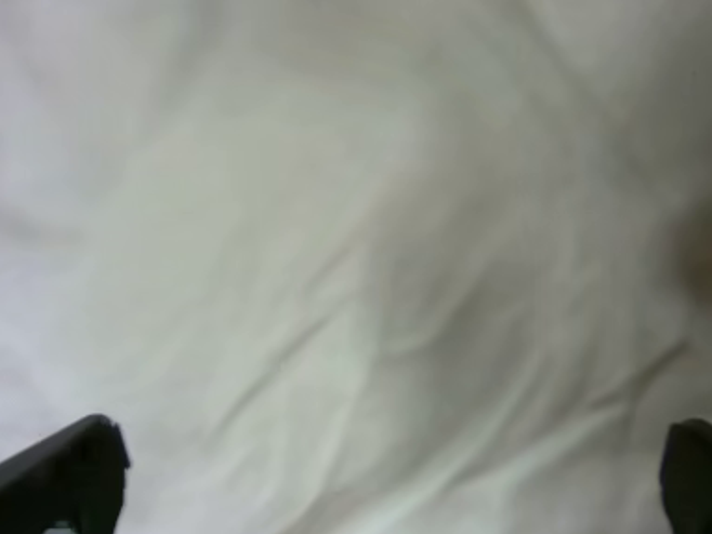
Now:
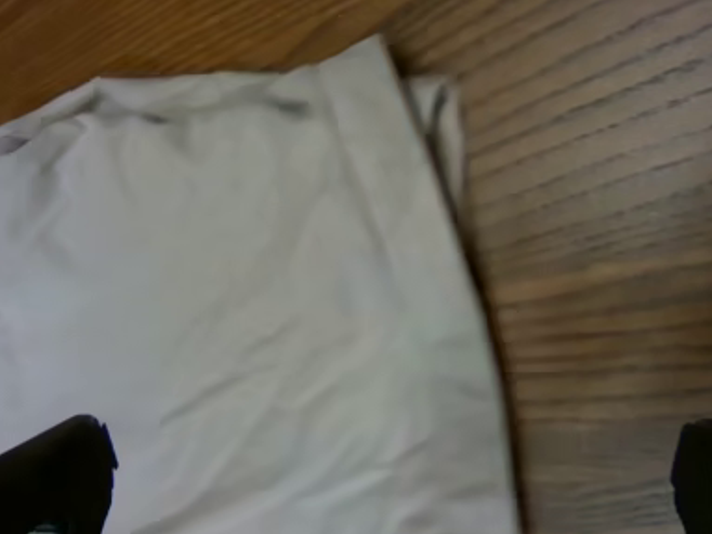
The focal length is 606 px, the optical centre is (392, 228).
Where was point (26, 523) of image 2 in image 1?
on the gripper
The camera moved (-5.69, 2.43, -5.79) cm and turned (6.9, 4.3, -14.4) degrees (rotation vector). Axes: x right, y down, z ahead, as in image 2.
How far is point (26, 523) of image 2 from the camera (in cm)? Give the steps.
Match in image 1: it moves with the camera, so can't triangulate
Depth by eye ≈ 7.4 cm
